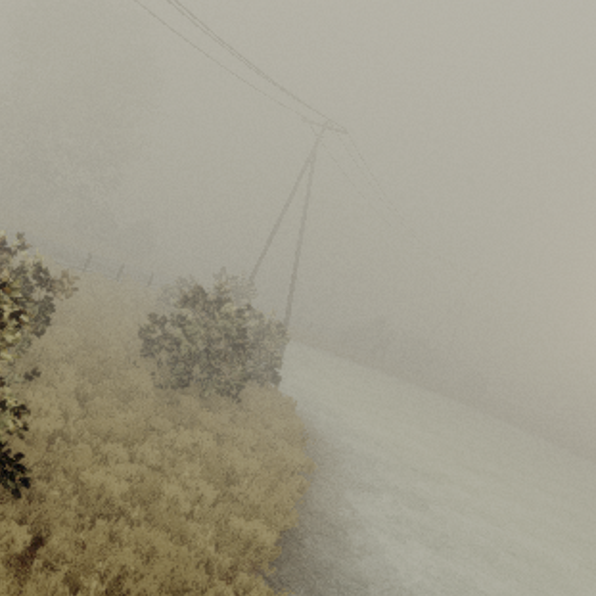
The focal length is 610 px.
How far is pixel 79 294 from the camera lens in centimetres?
2176

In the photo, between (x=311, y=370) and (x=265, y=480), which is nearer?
(x=265, y=480)

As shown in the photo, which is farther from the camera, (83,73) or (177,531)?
(83,73)

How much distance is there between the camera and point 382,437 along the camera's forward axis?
23285mm

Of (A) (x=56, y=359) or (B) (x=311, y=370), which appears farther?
(B) (x=311, y=370)

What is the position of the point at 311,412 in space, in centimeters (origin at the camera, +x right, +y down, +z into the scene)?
(30, 394, 2141)

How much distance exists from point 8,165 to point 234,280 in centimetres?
2633

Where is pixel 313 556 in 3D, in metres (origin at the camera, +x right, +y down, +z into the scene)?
(0.17, 4.12, 9.98)

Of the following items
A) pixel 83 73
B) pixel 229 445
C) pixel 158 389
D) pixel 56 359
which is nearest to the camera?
pixel 229 445

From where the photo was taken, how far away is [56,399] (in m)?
10.2

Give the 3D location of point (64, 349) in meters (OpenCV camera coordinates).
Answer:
(-5.45, 1.21, 13.55)

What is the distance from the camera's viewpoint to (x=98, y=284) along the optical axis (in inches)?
996

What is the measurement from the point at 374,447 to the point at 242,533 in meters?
12.9

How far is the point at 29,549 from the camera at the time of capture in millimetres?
6496

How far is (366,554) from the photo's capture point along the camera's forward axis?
442 inches

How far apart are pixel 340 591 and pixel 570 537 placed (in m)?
15.3

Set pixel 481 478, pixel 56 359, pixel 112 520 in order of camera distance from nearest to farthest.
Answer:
pixel 112 520
pixel 56 359
pixel 481 478

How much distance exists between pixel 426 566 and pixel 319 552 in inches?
117

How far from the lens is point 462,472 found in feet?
79.7

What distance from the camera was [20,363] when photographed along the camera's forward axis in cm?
1116
